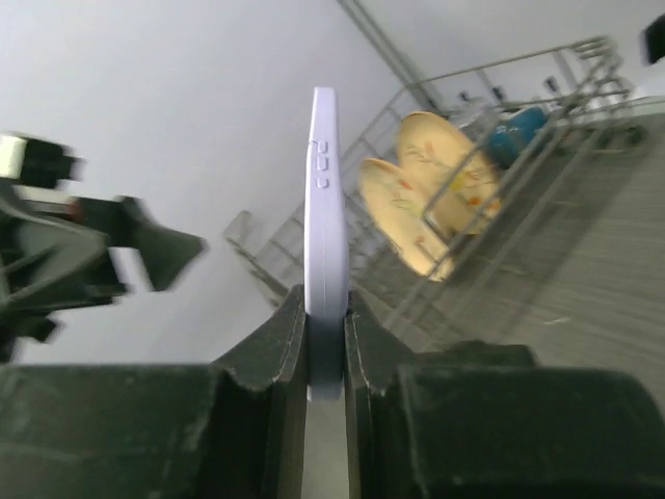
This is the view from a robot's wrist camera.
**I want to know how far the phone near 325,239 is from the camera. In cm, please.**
11.3 cm

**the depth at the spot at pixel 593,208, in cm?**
51.1 cm

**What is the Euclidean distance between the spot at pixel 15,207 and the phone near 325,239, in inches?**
10.8 in

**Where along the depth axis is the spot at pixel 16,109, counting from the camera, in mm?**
616 mm

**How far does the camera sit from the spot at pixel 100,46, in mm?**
643 mm

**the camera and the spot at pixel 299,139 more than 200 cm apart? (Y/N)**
N

